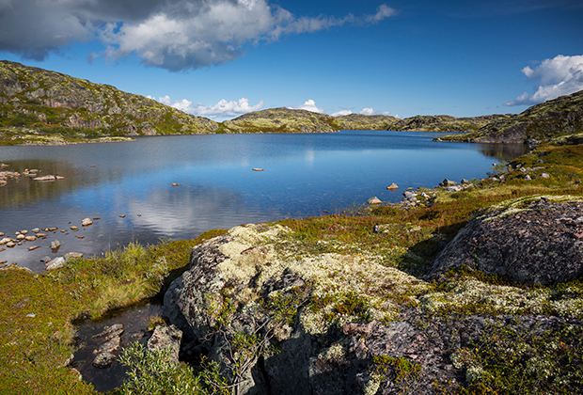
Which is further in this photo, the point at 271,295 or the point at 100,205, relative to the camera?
the point at 100,205

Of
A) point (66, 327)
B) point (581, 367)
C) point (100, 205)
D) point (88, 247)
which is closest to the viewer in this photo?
point (581, 367)

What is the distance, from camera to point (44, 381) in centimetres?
1116

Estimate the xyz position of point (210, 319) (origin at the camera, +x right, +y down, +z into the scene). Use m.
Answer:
(-3.68, 5.50, 12.26)

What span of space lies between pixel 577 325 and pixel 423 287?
416 centimetres

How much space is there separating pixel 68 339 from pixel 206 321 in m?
8.38

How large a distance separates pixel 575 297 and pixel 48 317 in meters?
23.1

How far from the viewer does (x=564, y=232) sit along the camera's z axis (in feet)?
31.7

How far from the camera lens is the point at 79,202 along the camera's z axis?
46.0 m

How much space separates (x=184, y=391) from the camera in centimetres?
827

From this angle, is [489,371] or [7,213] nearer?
[489,371]

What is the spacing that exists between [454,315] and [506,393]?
2.33 m

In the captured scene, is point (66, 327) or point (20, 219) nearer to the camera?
point (66, 327)

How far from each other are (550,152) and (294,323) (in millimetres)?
83809

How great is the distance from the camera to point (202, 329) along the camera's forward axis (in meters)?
12.5

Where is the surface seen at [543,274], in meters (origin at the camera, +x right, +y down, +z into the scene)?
(8.28, 2.52, 8.93)

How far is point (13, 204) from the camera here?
1743 inches

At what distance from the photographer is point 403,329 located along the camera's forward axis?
309 inches

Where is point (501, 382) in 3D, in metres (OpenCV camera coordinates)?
(4.51, 3.96, 5.82)

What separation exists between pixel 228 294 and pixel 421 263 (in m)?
9.83

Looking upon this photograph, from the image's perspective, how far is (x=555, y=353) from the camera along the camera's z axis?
5953 mm

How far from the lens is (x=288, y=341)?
9656mm

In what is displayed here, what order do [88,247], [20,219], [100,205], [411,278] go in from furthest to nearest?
1. [100,205]
2. [20,219]
3. [88,247]
4. [411,278]
